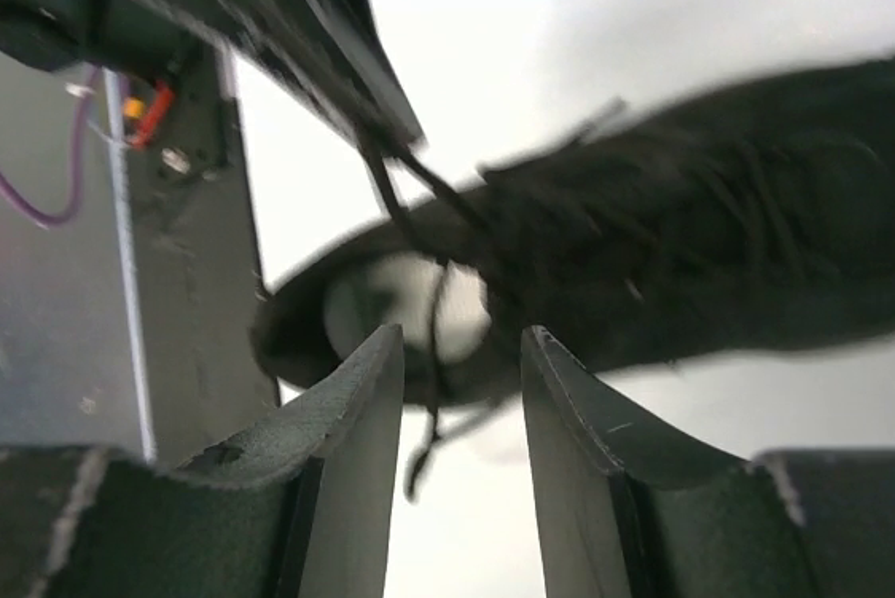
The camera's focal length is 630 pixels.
In a straight line, how far is the shoe at 771,214 from the fingertips (centimeters)? A rough figure will do. 10
